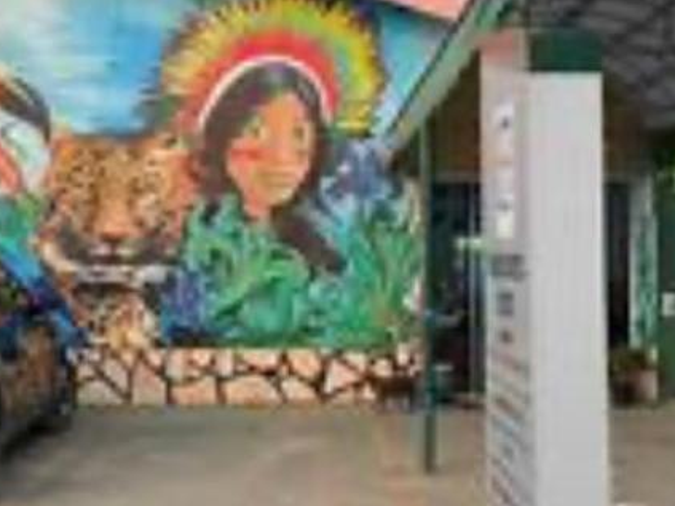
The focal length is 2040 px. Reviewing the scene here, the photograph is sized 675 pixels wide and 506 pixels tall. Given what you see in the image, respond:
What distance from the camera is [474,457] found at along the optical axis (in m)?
14.5

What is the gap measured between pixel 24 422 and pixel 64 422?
2.70 meters

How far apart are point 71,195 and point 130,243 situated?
0.69m

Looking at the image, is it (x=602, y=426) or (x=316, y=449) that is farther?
(x=316, y=449)

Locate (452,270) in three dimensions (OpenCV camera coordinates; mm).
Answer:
(1101, 168, 19513)

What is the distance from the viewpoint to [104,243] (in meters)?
18.7

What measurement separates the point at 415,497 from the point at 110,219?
23.2ft

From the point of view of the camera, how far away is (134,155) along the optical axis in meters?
18.6

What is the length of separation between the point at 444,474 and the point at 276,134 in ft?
19.6

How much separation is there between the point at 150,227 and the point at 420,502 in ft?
23.5

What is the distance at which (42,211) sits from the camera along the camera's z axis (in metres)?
18.6

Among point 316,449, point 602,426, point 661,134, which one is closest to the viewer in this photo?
point 602,426

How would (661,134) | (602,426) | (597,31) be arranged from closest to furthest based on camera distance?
1. (602,426)
2. (597,31)
3. (661,134)

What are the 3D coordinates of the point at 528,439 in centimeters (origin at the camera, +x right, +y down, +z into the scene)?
(66, 64, 702)

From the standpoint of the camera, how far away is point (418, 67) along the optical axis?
61.0 feet

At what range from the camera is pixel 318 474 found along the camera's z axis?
44.2ft

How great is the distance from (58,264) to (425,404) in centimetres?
594

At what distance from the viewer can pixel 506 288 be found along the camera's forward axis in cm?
751

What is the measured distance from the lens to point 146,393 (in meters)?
18.7

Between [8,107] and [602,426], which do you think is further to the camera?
[8,107]

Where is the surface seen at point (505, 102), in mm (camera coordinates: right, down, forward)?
(614, -550, 7445)

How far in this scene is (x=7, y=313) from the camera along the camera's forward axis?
43.9ft
